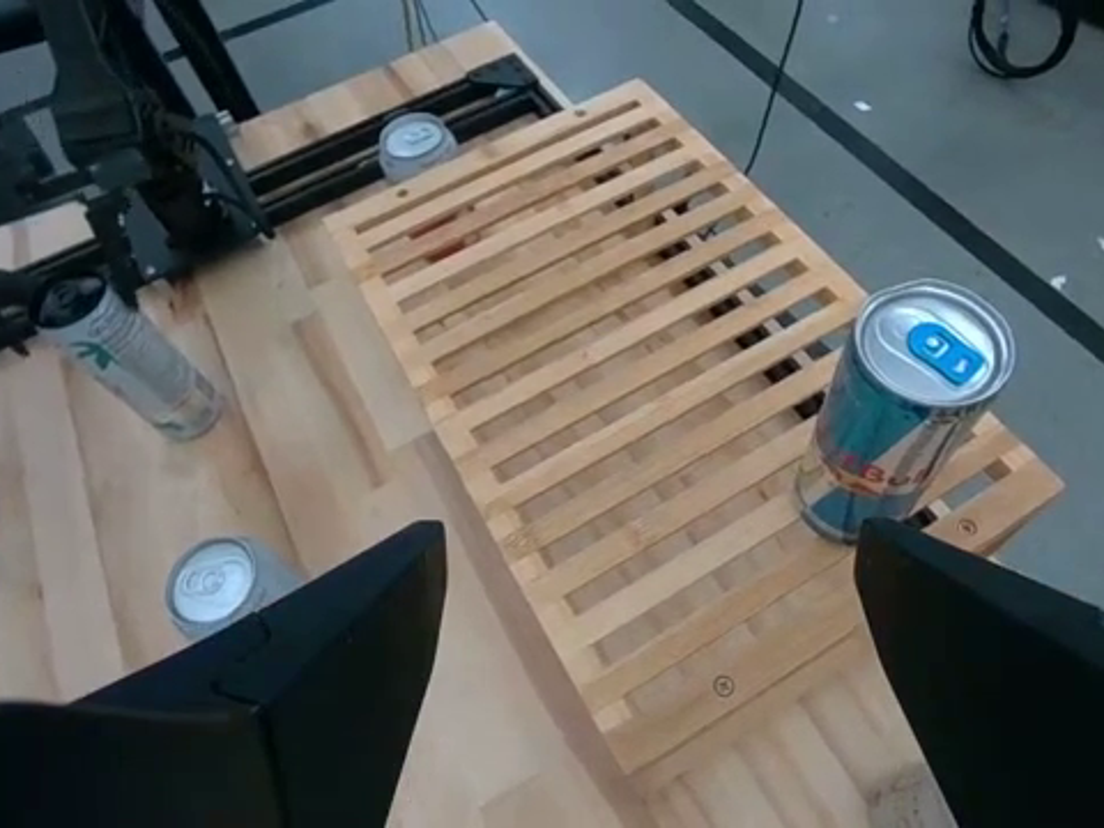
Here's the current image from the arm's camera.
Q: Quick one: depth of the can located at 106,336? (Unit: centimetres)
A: I'd estimate 51.5 centimetres.
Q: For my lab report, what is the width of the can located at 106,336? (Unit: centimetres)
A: Close to 5.4 centimetres.
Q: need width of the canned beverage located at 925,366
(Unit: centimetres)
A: That'd be about 5.0 centimetres.
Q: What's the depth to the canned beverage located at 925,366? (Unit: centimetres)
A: 24.8 centimetres.
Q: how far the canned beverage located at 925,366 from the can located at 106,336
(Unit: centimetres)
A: About 52.3 centimetres, straight-line.
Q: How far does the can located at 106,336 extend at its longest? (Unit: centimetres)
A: I'd put the can located at 106,336 at 15.6 centimetres.
